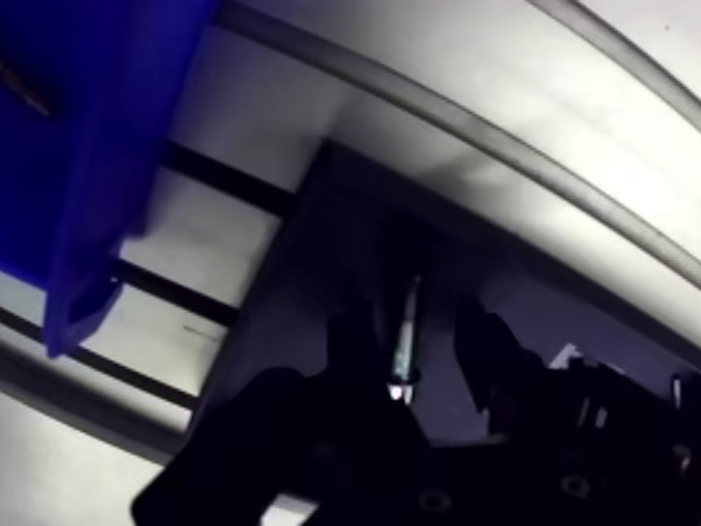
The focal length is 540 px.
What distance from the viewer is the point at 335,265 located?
0.581ft

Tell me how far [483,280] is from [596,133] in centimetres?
6.5

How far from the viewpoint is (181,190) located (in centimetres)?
17.4

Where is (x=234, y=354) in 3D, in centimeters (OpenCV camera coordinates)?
(-4.3, 3.4, 19.3)

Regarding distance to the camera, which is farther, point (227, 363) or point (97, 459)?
point (97, 459)

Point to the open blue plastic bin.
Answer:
(122, 153)

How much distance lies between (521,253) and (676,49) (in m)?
0.092

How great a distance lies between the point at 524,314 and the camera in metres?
0.189

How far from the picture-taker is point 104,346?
20.4cm

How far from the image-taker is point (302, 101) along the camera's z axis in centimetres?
16.1

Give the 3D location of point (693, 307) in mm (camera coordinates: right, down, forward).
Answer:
(148, 18, 197)

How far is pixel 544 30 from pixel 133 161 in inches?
5.01

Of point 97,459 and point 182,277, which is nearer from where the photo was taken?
point 182,277

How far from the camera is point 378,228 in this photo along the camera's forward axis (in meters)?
0.171

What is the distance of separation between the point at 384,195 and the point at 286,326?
6.2cm

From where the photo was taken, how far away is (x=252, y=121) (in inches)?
6.42

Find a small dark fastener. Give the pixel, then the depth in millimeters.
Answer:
[4, 77], 139 millimeters

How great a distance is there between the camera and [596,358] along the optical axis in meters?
0.199

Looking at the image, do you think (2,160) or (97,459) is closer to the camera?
(2,160)
